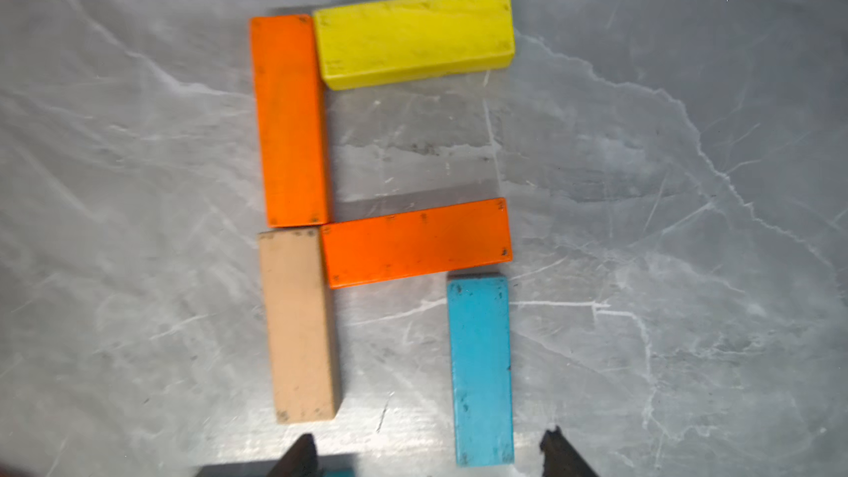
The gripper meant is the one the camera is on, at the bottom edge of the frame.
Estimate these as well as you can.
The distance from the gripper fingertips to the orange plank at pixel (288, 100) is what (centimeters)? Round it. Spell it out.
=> fifteen centimetres
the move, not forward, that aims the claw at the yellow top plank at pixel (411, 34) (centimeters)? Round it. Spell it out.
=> left by one centimetre, up by eleven centimetres
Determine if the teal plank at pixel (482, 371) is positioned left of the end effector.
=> no
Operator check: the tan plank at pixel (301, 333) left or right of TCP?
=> left
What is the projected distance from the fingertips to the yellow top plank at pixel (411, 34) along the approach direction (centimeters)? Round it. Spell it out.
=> twelve centimetres
